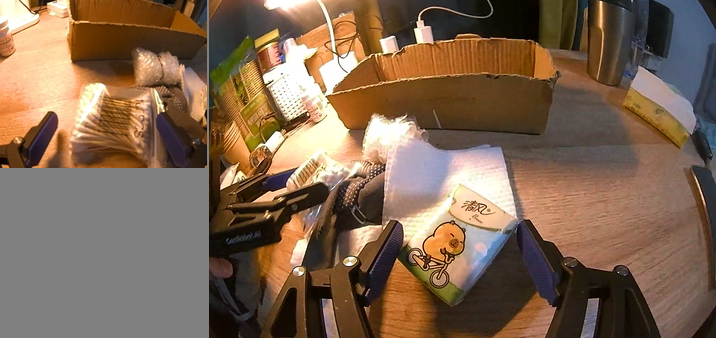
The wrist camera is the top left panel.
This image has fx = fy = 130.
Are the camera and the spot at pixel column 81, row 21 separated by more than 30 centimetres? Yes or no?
No.

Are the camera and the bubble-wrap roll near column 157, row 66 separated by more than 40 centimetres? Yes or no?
No.

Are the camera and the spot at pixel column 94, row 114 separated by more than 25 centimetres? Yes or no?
No.

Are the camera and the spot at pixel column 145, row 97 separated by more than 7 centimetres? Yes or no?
Yes.

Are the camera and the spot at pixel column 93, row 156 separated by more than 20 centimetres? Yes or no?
No.

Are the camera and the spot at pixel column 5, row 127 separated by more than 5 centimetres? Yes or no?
Yes.

